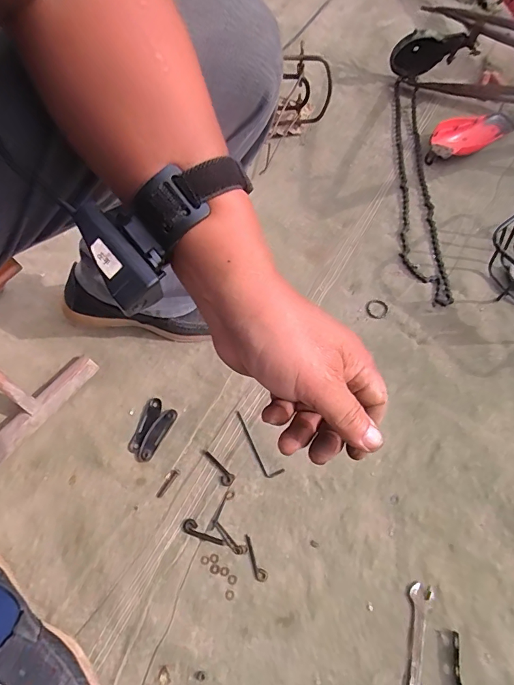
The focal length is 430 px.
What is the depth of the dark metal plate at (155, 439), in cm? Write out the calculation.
Opposite edges: (172, 409), (139, 461)
Actual size ~ 9.6 cm
Size in the image = sqrt((172 - 139)**2 + (461 - 409)**2) = 62 px
Distance = focal length * actual size / size in the image = 430 * 9.6 / 62 = 66.6 cm
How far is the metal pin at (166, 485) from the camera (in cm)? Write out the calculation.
Opposite edges: (177, 469), (156, 497)
Actual size ~ 5.2 cm
Size in the image = sqrt((177 - 156)**2 + (497 - 469)**2) = 35 px
Distance = focal length * actual size / size in the image = 430 * 5.2 / 35 = 63.9 cm
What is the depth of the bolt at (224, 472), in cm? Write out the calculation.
Opposite edges: (202, 452), (233, 481)
Actual size ~ 6.5 cm
Size in the image = sqrt((233 - 202)**2 + (481 - 452)**2) = 42 px
Distance = focal length * actual size / size in the image = 430 * 6.5 / 42 = 66.5 cm
